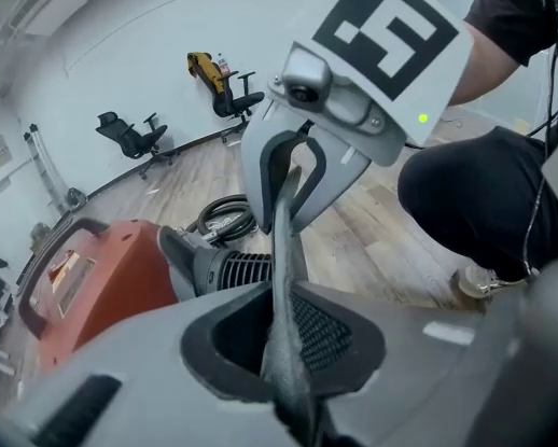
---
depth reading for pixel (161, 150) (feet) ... 6.8
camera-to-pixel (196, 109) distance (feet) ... 6.0
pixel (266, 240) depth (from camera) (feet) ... 2.1
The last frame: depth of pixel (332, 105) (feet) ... 0.3
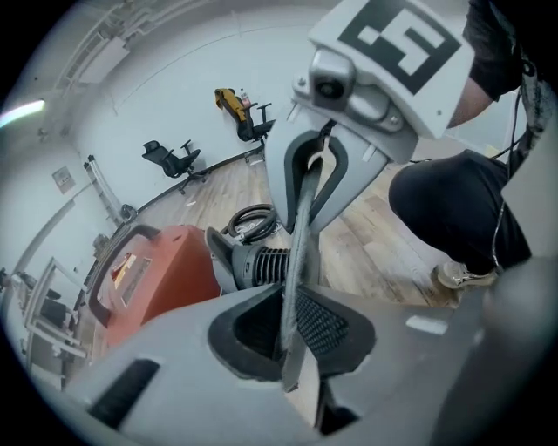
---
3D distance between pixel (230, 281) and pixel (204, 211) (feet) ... 4.1
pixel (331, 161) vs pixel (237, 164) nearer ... pixel (331, 161)
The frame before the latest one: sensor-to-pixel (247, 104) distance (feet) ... 5.1
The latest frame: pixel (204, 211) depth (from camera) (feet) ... 3.8
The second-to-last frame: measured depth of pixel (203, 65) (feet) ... 4.1
